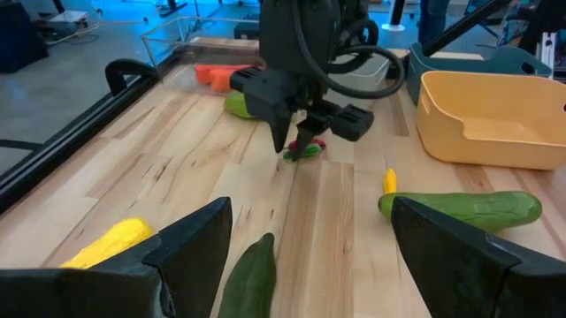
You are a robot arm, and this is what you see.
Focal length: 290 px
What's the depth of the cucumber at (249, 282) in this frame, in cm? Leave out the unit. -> 24.2
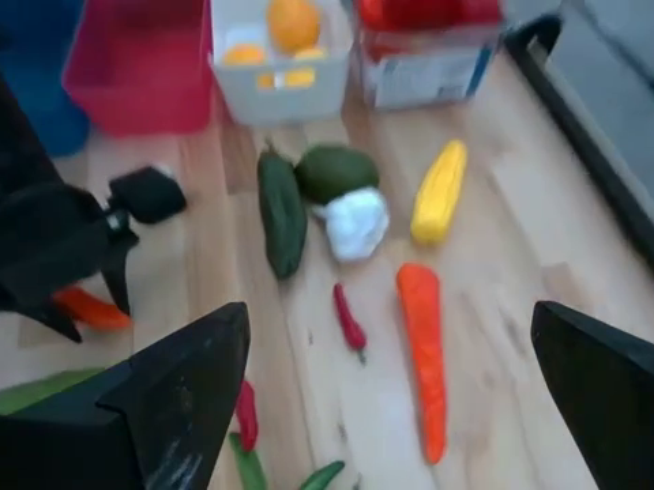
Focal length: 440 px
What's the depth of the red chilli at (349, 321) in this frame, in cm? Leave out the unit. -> 35.3
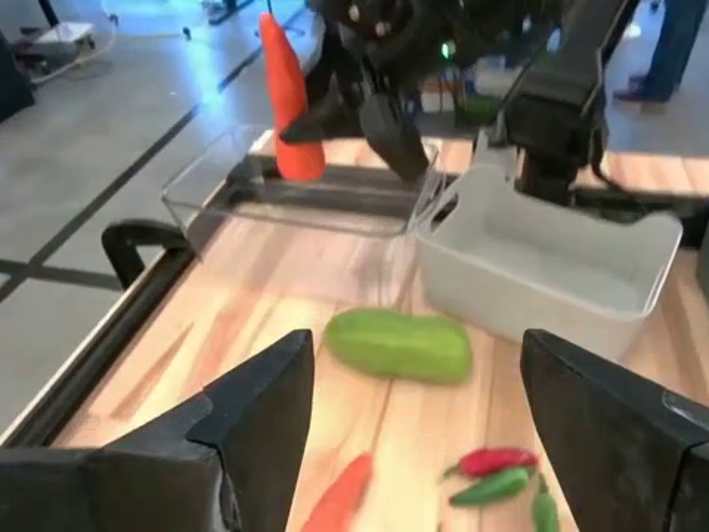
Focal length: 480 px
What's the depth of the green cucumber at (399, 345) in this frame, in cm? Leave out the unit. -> 37.1
